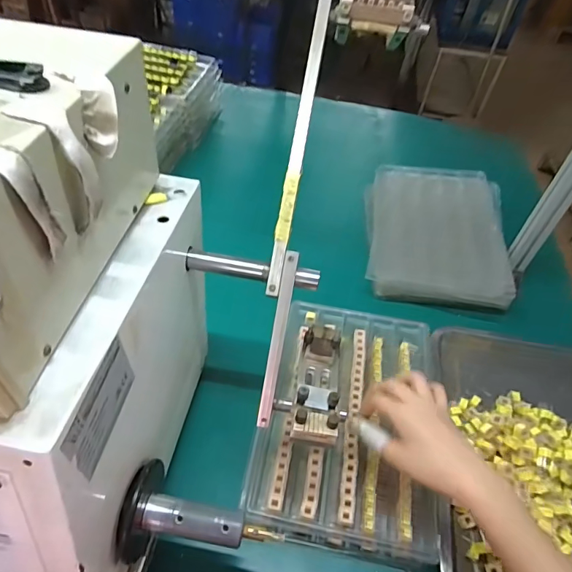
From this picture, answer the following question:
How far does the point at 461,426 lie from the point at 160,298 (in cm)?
43.0

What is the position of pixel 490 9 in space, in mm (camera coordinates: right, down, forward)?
(977, -1315, 2226)

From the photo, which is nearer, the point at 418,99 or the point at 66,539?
the point at 66,539

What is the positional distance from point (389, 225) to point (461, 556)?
1.692 feet

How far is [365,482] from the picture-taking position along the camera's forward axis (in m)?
0.46

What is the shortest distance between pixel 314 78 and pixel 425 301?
1.295 feet

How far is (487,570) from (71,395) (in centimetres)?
46.0

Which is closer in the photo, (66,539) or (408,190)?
(66,539)

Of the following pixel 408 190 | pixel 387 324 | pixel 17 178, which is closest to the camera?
pixel 17 178

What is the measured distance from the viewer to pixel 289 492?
44.7 cm

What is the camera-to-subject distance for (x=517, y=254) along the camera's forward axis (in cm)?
71.9

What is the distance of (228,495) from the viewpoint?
0.52 meters

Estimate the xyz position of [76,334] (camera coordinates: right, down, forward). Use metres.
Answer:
(-0.135, 0.032, 0.266)

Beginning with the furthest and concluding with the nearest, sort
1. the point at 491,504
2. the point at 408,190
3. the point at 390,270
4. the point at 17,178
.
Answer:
the point at 408,190 > the point at 390,270 > the point at 491,504 > the point at 17,178

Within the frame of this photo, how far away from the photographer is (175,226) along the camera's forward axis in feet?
1.20

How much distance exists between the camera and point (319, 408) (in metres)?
0.38

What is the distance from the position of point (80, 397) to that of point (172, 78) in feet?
2.89

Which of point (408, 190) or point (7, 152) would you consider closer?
point (7, 152)

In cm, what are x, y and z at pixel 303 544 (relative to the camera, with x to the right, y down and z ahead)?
(1.9, 28.7, 44.6)

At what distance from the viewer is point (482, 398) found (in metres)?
0.59

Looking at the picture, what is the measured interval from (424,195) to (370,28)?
1.464ft

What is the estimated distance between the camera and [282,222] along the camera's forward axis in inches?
16.19

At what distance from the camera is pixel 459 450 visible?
0.38 m
